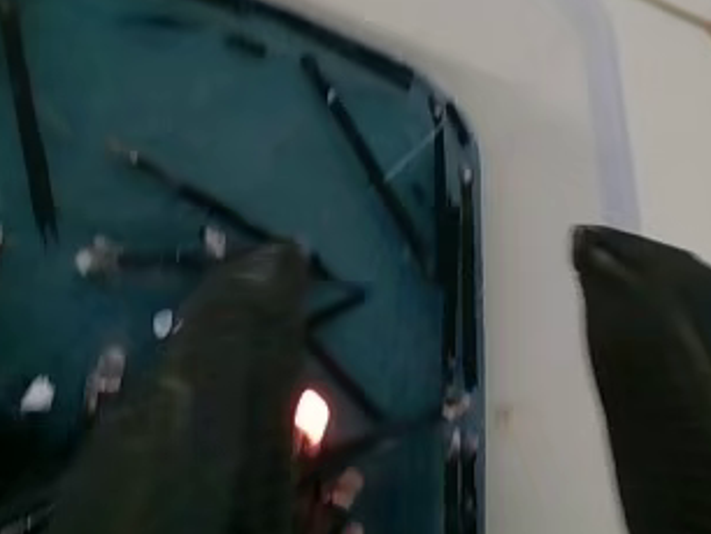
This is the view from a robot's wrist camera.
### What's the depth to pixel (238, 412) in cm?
6.9 centimetres

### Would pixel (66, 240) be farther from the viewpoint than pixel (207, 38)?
nope

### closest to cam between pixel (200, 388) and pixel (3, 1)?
pixel (200, 388)

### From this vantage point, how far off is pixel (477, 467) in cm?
17.6 centimetres

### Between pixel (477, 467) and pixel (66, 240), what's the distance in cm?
8.6 centimetres

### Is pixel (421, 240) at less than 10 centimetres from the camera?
nope

